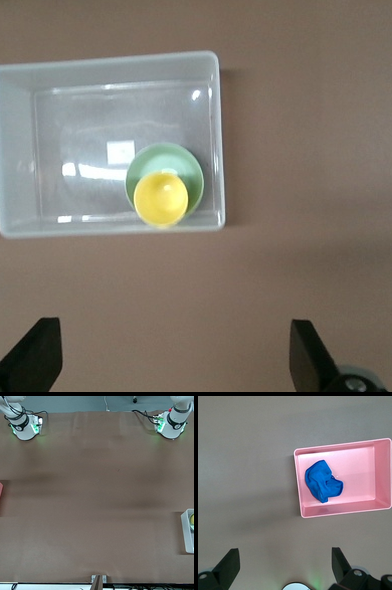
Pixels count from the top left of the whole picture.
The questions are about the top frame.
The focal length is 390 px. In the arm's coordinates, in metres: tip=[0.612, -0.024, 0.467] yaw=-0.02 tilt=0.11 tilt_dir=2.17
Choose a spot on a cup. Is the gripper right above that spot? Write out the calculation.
Cup: pixel (162, 199)
Where the gripper would land: (212, 234)
Offset right in the picture ≈ -0.067 m
Offset up in the picture ≈ 0.059 m
Picture right, in the arm's axes = (cos(yaw), sin(yaw)) = (cos(-0.02), sin(-0.02)) = (1.000, -0.020)
Picture up, in the arm's axes = (-sin(yaw), cos(yaw)) = (0.020, 1.000)
Move = offset right · picture right + offset up · picture up = -0.067 · (1.000, -0.020) + 0.059 · (0.020, 1.000) = (-0.066, 0.060) m
New position = tip + move = (0.612, -0.024) + (-0.066, 0.060) = (0.546, 0.036) m
Distance to move = √((-0.066)² + 0.060²) = 0.089 m
Lined up (within 0.02 m)? 0.089 ≥ 0.02, so no
